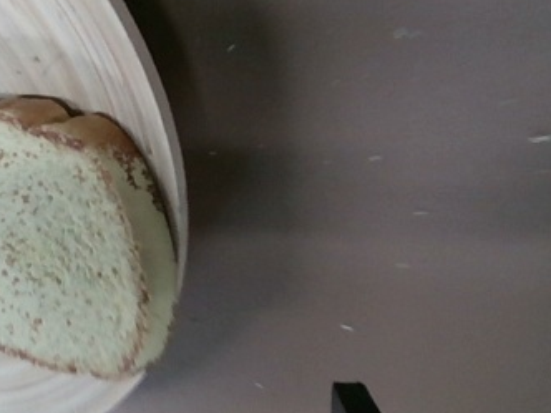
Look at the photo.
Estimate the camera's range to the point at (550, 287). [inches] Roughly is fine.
Close to 10 inches.
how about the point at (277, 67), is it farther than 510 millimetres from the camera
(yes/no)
no
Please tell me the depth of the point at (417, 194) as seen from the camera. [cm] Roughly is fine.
It's 25 centimetres away.
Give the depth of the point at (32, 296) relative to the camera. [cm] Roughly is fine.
Approximately 25 centimetres.
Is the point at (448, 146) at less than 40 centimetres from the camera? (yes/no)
yes
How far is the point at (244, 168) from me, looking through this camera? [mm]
It's roughly 259 millimetres from the lens.
